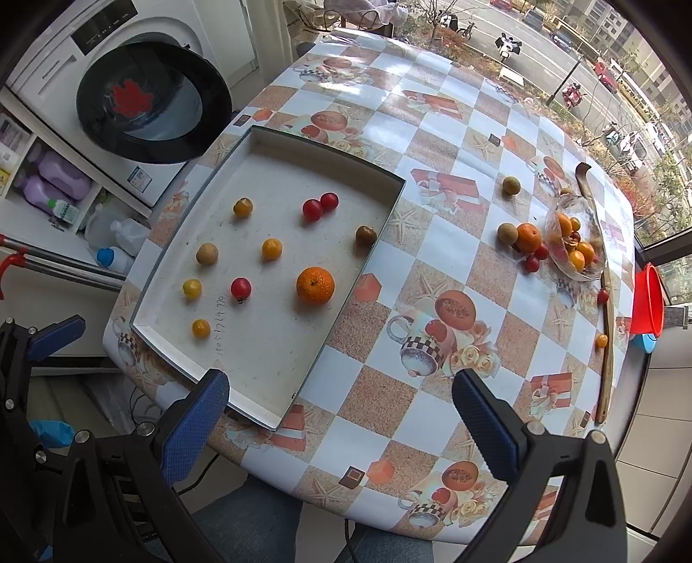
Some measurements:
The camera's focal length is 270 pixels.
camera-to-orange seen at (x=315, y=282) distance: 24.6 centimetres
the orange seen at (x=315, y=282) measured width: 3.6 centimetres
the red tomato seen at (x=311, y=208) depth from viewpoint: 26.9 centimetres
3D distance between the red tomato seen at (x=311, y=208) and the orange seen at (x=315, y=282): 8.4 centimetres
